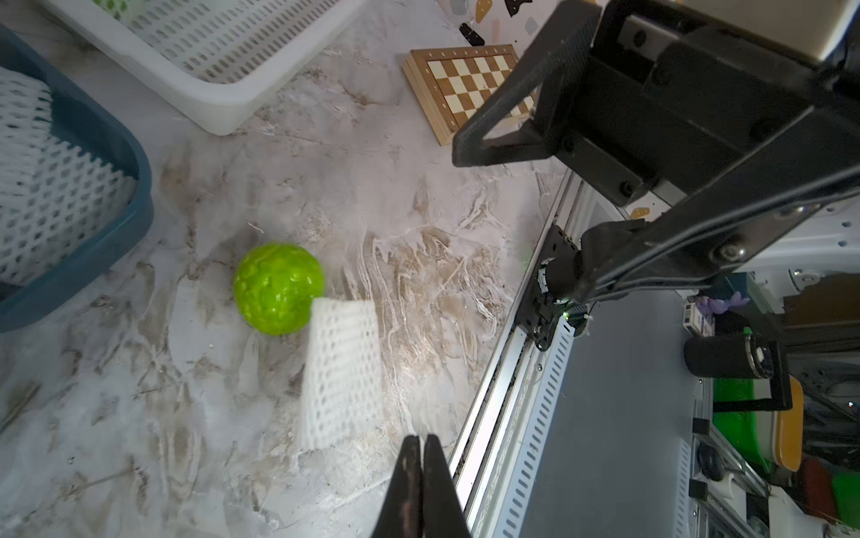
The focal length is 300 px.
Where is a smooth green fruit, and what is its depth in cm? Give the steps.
Pixel: (279, 279)
Opposite edges: (239, 266), (310, 306)
Size in pixels = √((310 - 239)² + (306 - 266)²) = 81 px
Actual size ≈ 6.2 cm
Distance from the camera = focal length · actual size / size in pixels = 300 · 6.2 / 81 = 23.0 cm
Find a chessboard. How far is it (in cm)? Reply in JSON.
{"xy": [455, 77], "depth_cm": 44.3}
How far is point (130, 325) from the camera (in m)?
0.237
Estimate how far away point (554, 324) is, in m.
0.467
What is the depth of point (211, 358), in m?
0.258
